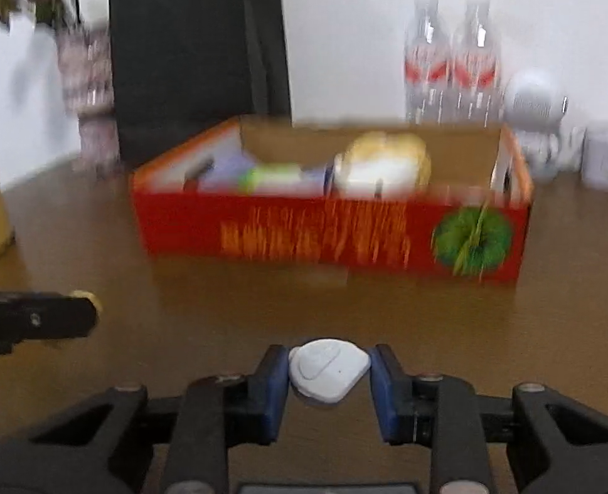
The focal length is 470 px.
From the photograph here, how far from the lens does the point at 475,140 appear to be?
0.492 m

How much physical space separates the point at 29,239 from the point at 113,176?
211 mm

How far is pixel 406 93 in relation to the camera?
57.8 centimetres

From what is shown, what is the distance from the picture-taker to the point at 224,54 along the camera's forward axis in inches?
22.33

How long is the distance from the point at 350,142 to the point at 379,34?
0.187 metres

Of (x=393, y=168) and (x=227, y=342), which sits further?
(x=393, y=168)

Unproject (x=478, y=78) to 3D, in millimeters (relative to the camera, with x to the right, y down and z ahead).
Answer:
(211, -207, 518)

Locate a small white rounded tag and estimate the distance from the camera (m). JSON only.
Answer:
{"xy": [329, 368], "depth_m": 0.119}

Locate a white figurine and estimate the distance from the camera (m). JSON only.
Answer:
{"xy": [536, 121], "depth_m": 0.506}

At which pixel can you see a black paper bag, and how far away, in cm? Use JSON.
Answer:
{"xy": [197, 46], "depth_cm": 57.8}

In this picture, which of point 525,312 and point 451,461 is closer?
point 451,461

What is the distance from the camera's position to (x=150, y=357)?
29.0cm

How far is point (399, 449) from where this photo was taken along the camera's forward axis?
8.28 inches

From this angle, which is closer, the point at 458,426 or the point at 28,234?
the point at 458,426

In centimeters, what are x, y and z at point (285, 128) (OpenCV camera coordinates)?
(-2.3, -14.4, 56.2)

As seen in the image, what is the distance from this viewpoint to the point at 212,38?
56.5 centimetres

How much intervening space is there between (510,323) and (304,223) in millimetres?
166

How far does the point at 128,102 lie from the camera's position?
0.655 meters

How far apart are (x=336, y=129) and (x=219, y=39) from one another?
199 millimetres

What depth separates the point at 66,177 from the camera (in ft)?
2.307
